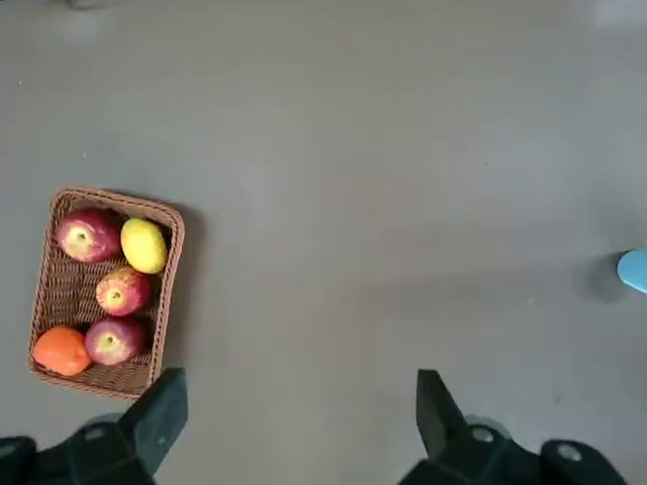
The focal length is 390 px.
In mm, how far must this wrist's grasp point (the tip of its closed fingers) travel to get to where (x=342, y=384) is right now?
514

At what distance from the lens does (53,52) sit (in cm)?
59.7

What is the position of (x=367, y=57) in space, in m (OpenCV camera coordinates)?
(0.064, -0.290, 0.591)

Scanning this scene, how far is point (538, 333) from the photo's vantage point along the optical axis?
62.7 cm

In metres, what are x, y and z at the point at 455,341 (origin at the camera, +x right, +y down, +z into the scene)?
(0.210, 0.150, 0.630)

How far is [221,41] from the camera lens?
592mm

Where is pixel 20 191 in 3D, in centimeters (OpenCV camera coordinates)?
(-48.3, -9.0, 61.6)

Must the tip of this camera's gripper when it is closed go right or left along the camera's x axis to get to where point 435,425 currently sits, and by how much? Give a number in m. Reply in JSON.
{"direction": "right", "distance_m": 0.041}

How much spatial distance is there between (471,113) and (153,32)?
50.1 centimetres

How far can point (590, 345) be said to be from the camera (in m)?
0.628

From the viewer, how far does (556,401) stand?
0.637 m

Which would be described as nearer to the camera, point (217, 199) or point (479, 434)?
point (479, 434)

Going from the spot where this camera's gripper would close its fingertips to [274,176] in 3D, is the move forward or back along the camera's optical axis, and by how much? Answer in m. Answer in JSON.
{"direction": "forward", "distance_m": 0.453}

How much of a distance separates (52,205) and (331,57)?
471 millimetres

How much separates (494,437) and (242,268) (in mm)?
557

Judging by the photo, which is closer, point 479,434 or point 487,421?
point 479,434

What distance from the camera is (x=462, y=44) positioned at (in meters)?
0.588

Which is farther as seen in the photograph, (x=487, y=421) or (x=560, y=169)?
(x=487, y=421)

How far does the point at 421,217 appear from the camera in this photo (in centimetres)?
61.3

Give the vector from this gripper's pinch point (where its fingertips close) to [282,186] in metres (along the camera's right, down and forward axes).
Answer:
(-0.058, -0.147, 0.455)

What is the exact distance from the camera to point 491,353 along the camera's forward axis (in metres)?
0.631

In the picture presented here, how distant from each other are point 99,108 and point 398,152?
0.468 metres

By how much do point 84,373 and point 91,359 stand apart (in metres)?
0.043

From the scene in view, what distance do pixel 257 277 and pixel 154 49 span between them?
38.4 centimetres

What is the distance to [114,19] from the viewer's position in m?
0.591
